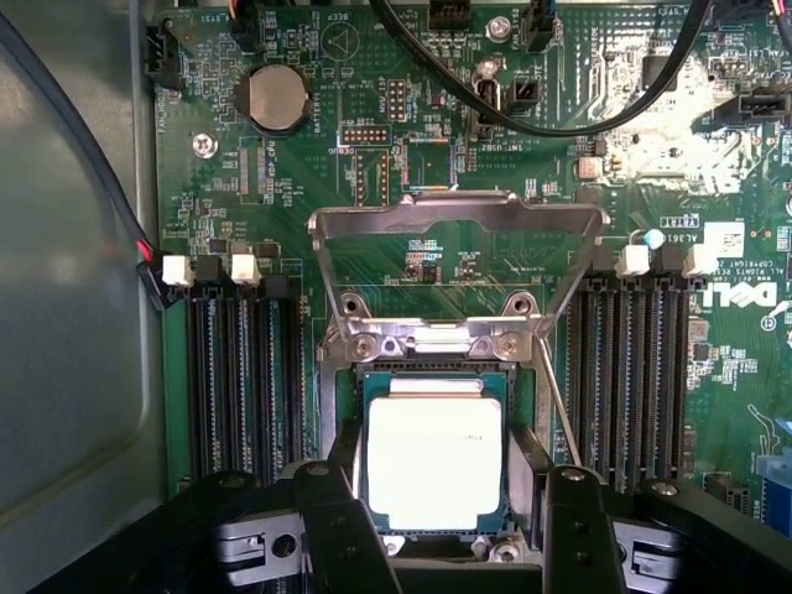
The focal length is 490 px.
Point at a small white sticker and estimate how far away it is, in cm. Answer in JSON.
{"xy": [724, 235], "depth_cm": 15.8}
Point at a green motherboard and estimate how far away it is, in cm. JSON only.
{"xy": [688, 173], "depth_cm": 15.7}
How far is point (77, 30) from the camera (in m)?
0.125
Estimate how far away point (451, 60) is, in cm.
15.5
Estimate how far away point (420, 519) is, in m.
0.154
